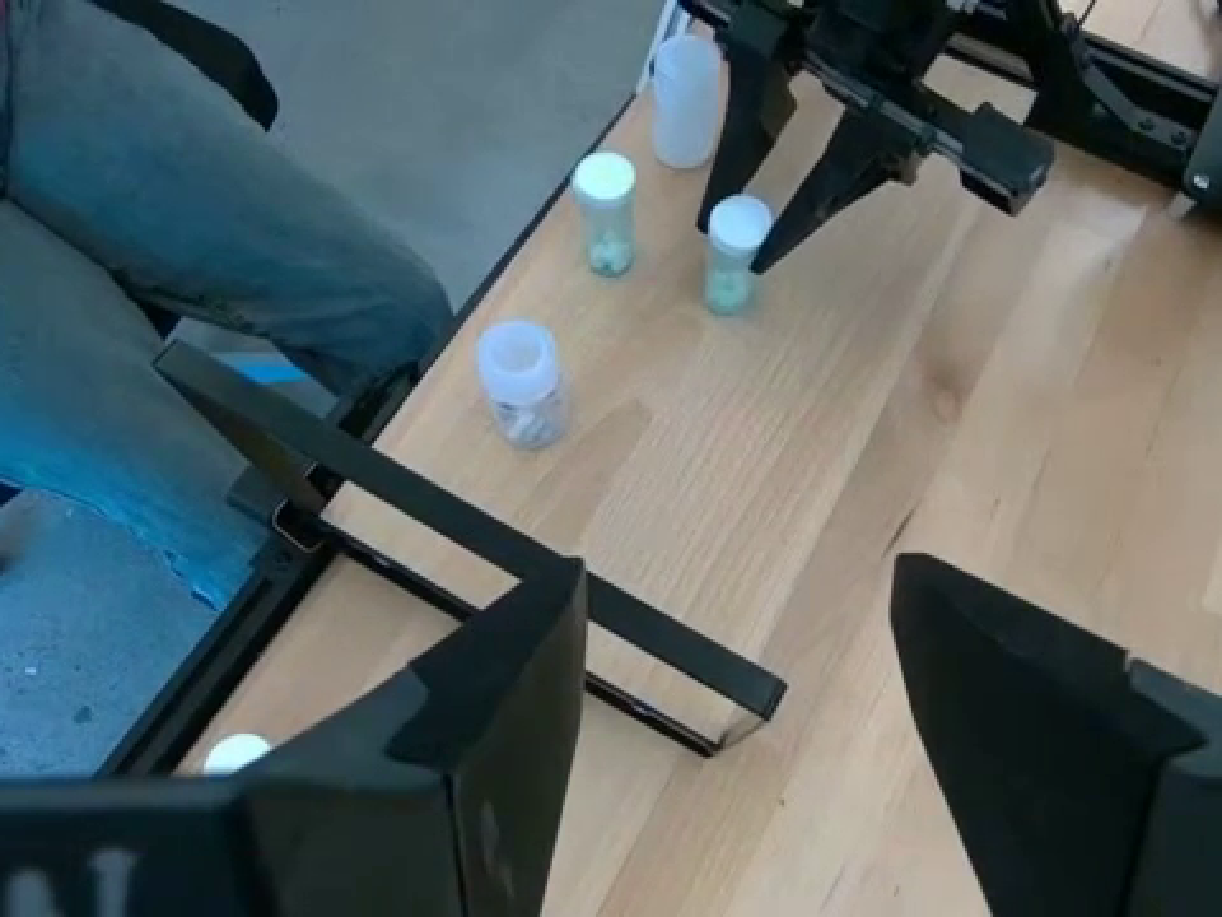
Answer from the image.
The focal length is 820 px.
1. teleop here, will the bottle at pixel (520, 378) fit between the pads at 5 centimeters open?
yes
